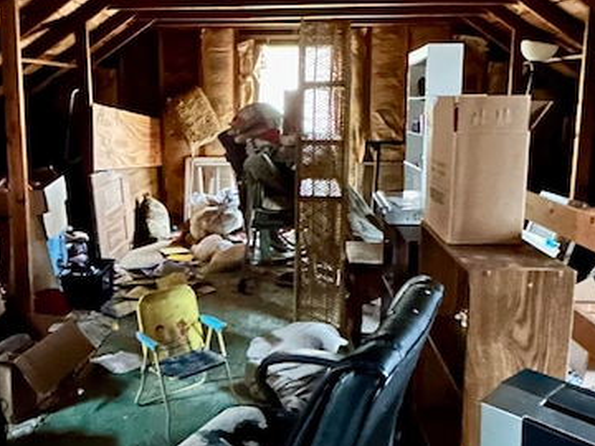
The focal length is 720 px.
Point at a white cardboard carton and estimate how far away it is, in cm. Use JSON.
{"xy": [478, 167], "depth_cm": 176.8}
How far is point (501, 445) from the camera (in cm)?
122.9
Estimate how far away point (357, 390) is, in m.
1.24
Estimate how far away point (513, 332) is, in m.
1.61
